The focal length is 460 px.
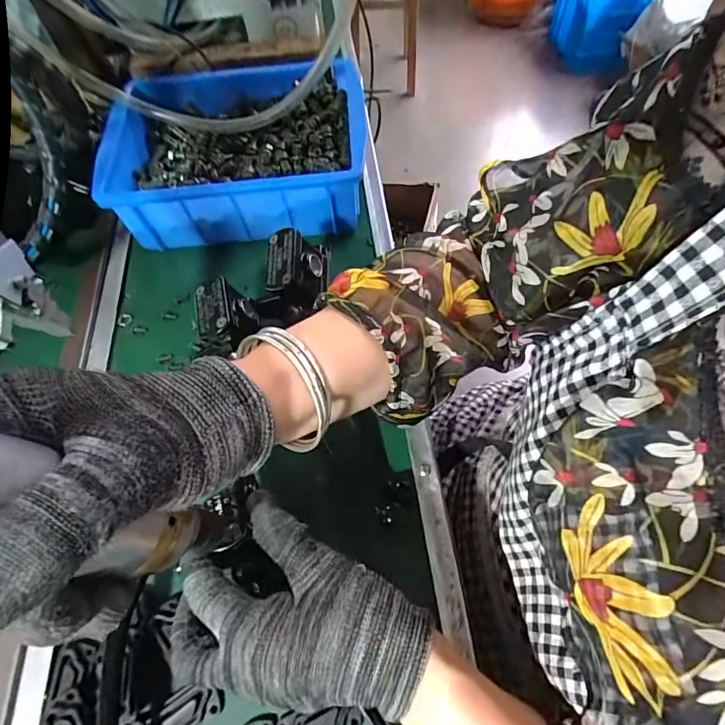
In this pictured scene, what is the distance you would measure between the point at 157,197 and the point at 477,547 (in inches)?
15.78

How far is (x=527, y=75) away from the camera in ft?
5.725

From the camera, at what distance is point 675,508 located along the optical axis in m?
0.174

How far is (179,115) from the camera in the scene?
47.9 centimetres

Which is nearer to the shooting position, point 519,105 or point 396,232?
point 396,232

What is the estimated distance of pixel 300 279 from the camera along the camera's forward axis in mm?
346

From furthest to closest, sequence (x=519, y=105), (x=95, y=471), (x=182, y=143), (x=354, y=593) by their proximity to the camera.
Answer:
(x=519, y=105), (x=182, y=143), (x=354, y=593), (x=95, y=471)

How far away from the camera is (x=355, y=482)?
0.339 meters

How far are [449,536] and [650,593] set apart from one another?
156 mm

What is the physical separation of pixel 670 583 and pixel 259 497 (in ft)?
0.641

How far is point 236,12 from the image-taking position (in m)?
0.523

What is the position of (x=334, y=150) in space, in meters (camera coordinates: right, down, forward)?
(-0.028, -0.209, 0.448)

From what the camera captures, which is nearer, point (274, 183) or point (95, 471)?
point (95, 471)

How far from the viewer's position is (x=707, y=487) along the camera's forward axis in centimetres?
17.3

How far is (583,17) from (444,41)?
0.482 m

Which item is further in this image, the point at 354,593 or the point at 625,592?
the point at 354,593

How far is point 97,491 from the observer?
12.3 centimetres

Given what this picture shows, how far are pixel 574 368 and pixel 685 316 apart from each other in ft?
0.179

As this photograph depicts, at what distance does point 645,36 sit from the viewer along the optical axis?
4.567ft

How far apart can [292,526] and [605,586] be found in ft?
0.512

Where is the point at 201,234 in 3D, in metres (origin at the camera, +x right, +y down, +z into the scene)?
(-0.158, -0.126, 0.447)

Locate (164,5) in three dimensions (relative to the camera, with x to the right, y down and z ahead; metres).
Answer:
(-0.208, -0.375, 0.478)

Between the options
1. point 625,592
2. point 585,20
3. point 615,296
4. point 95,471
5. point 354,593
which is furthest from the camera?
point 585,20
